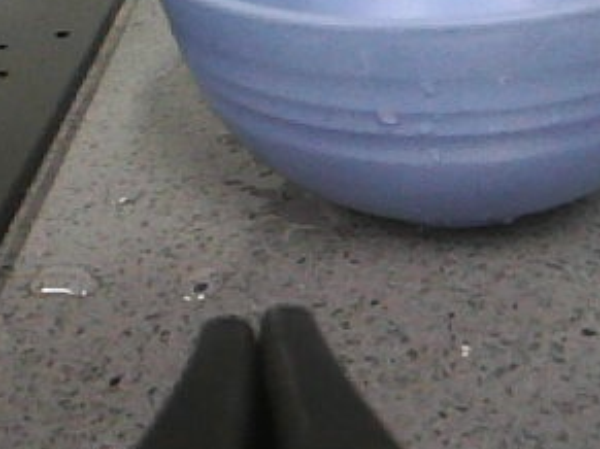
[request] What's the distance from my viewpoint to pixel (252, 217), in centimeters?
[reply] Pixel (252, 217) sits about 27.3 centimeters away.
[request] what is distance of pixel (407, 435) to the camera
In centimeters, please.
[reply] Its depth is about 20.4 centimeters.
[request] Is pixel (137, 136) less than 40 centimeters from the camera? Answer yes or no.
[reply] yes
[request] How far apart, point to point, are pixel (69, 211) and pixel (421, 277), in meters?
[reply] I'd say 0.103 meters.
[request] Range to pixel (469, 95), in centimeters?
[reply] Looks like 19.5 centimeters.
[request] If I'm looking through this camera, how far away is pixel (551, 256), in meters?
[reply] Roughly 0.247 meters from the viewpoint.
